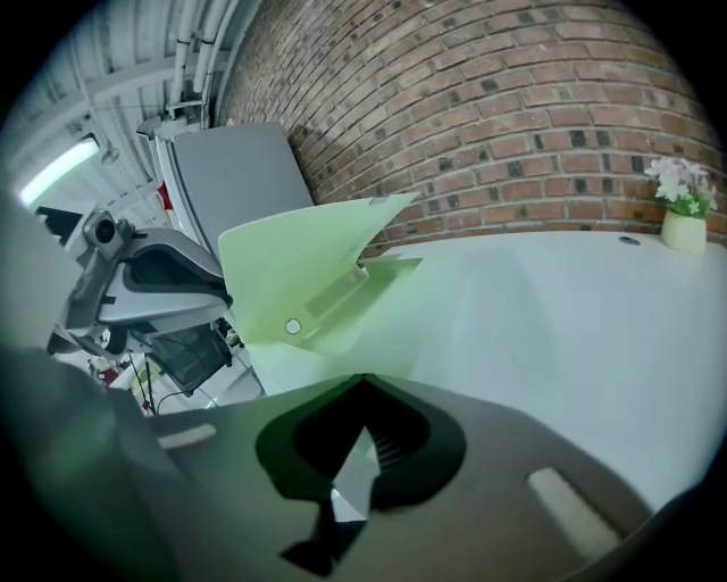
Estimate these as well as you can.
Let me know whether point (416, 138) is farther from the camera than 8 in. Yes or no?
yes
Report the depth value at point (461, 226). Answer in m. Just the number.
0.476
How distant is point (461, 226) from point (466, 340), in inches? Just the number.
17.2
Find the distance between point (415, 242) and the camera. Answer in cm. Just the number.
61.6
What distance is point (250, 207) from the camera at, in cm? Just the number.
54.8
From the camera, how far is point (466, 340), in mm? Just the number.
180
